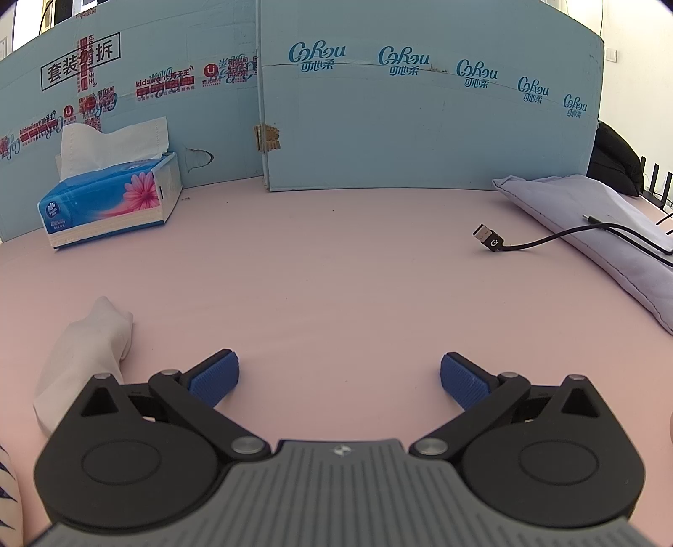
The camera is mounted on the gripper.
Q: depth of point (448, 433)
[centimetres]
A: Its depth is about 6 centimetres.
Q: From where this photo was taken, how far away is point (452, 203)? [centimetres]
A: 32 centimetres from the camera.
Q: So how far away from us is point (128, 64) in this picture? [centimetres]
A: I'd estimate 24 centimetres.
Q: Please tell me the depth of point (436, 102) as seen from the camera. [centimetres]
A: About 29 centimetres.
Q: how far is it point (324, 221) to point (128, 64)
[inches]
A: About 12 inches apart.
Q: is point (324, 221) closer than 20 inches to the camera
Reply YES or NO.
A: YES
